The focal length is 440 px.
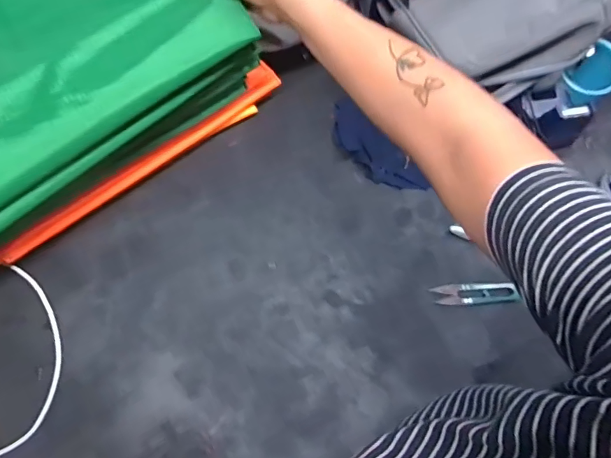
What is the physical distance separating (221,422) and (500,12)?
0.526 metres

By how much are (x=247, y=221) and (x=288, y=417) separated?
231 mm

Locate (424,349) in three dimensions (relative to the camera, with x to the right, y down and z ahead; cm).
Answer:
(13.5, 13.7, 50.2)

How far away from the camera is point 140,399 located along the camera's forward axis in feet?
1.549

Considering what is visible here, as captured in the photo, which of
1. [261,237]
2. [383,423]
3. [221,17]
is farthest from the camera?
[261,237]

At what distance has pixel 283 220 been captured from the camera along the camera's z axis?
0.548 metres

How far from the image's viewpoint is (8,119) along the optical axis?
0.403 metres

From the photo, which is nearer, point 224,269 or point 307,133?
point 224,269

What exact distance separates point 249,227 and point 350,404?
9.27 inches

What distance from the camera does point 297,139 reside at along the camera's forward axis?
22.86 inches

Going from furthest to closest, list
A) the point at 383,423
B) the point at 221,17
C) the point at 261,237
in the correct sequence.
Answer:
1. the point at 261,237
2. the point at 383,423
3. the point at 221,17

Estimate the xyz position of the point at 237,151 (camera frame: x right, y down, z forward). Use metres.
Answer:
(-0.089, -0.101, 0.577)

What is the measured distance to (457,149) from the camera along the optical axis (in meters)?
0.328

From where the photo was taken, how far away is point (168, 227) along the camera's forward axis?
0.543 m

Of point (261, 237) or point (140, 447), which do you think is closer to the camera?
point (140, 447)

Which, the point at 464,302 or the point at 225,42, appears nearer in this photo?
the point at 225,42

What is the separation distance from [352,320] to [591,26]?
0.396 metres

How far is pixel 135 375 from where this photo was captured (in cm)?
48.0

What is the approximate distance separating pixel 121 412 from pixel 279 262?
0.233m

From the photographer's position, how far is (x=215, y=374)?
1.592ft

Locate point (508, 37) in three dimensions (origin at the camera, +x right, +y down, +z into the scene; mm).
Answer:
(212, -201, 463)

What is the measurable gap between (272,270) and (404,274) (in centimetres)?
15.7

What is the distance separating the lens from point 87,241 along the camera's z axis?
1.763ft
